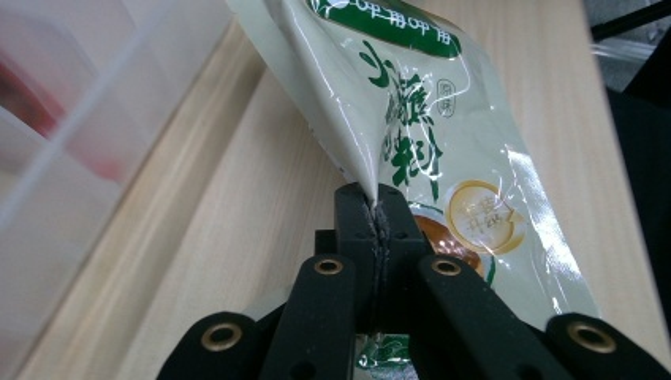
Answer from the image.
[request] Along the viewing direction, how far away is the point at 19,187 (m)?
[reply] Around 0.092 m.
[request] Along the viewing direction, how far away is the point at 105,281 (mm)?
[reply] That's 128 mm.
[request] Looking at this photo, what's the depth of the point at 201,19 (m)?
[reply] 0.158 m, roughly.
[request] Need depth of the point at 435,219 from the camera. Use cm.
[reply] Roughly 10.6 cm.
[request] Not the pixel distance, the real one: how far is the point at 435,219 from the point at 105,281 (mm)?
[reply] Somewhere around 122 mm.
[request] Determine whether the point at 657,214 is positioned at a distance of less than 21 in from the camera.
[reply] Yep.
